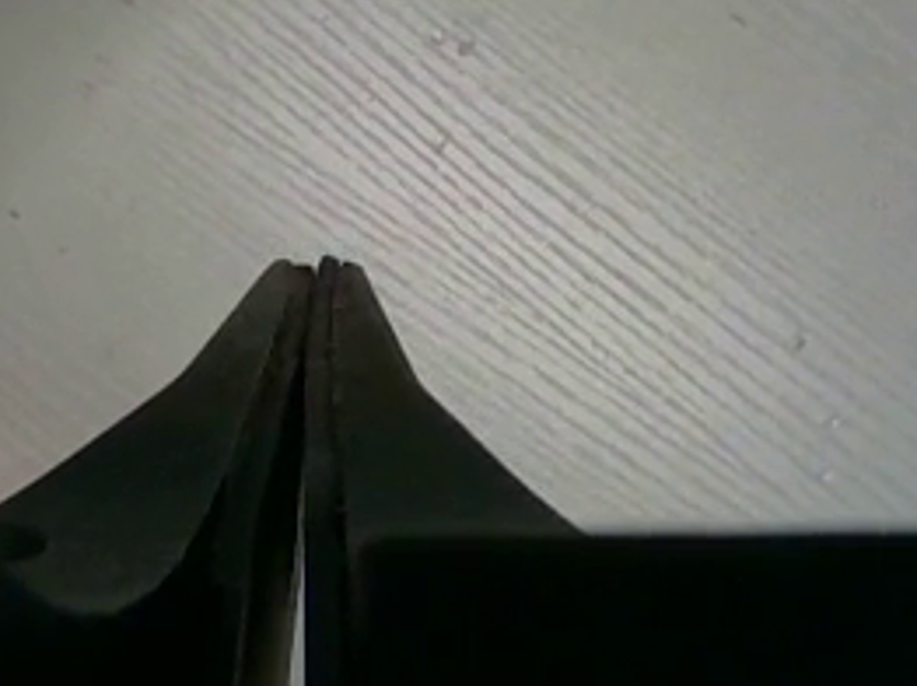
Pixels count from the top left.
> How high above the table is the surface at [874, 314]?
0.00 metres
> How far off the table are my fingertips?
0.13 metres
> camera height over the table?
0.28 metres
